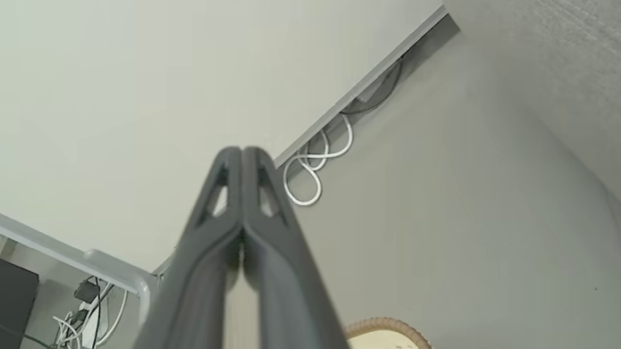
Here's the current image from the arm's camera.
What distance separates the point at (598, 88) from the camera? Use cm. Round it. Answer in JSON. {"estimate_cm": 25}
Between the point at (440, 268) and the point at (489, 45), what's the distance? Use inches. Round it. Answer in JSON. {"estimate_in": 13}
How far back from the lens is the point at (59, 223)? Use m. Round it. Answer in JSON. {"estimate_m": 0.90}
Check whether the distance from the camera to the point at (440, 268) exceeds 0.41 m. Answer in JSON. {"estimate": true}
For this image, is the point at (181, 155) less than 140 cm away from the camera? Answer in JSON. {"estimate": true}
